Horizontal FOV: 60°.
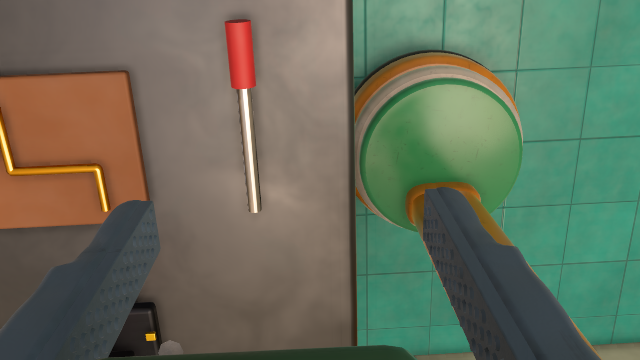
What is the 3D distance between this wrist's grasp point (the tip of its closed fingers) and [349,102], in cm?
30.3

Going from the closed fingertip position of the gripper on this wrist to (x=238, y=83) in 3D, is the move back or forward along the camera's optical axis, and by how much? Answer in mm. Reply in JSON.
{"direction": "forward", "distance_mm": 260}

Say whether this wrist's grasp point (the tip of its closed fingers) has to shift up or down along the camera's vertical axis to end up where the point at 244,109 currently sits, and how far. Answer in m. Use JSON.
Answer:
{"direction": "up", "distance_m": 0.068}

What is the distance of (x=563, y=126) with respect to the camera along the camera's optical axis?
1372 mm

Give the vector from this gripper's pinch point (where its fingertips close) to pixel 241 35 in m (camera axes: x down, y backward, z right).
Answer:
(-0.120, -0.246, -0.050)

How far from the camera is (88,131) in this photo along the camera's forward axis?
0.446 m

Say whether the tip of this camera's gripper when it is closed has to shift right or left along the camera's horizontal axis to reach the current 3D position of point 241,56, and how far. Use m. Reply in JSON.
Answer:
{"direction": "left", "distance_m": 0.051}

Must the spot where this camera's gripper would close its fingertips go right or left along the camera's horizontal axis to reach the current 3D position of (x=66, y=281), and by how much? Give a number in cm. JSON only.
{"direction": "left", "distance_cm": 4.7}

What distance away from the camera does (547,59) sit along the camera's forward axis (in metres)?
1.309

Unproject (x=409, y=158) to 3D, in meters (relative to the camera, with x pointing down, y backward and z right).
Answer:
(-0.046, -1.172, 0.190)

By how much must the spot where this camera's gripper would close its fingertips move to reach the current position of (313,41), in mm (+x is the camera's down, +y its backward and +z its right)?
(-122, -270, 4)

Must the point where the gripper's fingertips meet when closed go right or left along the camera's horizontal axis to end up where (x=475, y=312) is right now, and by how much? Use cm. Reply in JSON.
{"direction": "right", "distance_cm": 4.1}

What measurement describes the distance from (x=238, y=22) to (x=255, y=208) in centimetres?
15.6

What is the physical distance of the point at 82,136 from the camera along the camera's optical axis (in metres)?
0.447

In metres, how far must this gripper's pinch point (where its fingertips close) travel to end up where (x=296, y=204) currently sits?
0.322

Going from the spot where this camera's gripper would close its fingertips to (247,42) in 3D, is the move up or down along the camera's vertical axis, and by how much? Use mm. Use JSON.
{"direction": "up", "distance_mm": 116}

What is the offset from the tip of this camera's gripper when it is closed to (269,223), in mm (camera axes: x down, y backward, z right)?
(27, -327, -36)

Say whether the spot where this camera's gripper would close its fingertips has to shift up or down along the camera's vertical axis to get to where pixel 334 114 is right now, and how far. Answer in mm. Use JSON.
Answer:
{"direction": "up", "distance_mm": 67}
